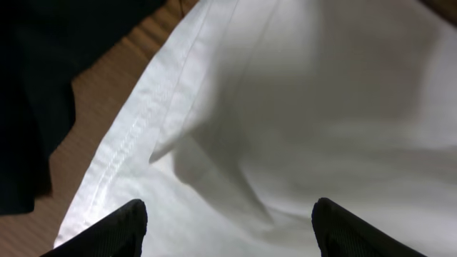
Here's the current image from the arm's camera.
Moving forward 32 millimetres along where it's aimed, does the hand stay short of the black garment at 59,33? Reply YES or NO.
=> YES
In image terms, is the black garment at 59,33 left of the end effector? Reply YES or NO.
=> YES
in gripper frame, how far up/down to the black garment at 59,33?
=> up: 63 millimetres
